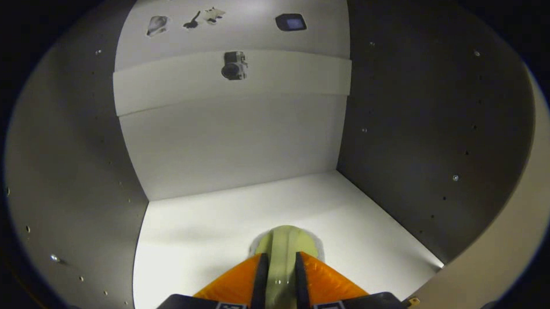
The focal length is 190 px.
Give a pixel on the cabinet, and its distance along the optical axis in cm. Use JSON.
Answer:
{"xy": [234, 133], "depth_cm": 26.2}

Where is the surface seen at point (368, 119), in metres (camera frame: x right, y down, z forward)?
(0.144, -0.064, 0.257)

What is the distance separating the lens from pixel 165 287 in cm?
11.9

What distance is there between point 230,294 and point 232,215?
0.17 meters

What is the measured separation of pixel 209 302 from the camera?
56 millimetres

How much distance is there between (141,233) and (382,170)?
36.6 centimetres

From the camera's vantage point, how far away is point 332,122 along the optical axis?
30.7 centimetres

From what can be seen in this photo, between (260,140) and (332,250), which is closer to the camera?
(332,250)

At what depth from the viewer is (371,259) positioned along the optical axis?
0.524 feet

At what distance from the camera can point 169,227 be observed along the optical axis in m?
0.21

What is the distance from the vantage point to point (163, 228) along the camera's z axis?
0.672 ft

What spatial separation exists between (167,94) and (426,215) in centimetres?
37.6

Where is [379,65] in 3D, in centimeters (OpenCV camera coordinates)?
(14.7, -15.1, 20.8)

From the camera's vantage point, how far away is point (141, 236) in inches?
7.17

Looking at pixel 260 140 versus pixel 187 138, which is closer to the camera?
pixel 187 138

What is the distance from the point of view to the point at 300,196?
28.4cm

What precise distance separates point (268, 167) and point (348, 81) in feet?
0.72

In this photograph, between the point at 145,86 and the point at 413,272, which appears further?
the point at 145,86
